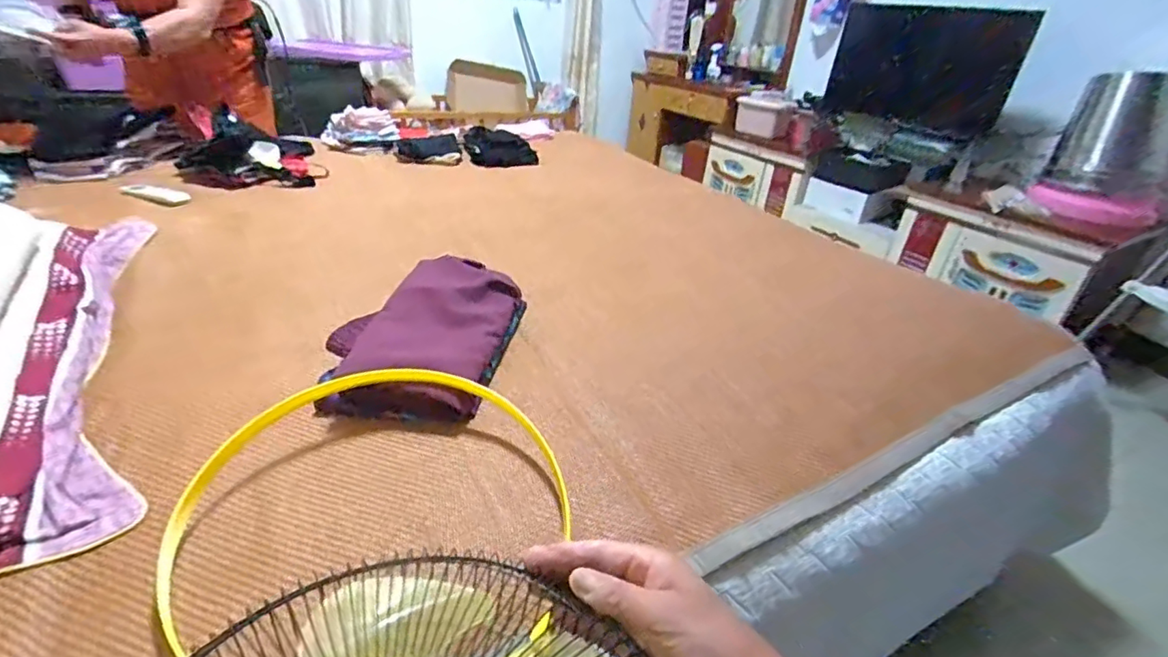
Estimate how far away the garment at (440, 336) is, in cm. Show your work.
Edges: (328, 338), (512, 338)
Real size ≈ 25.3 cm
Apparent size = 512 − 328 = 184 px
Focal length ≈ 540 px
Depth = focal length × real size ÷ apparent size = 540 × 25.3 ÷ 184 = 74.2 cm
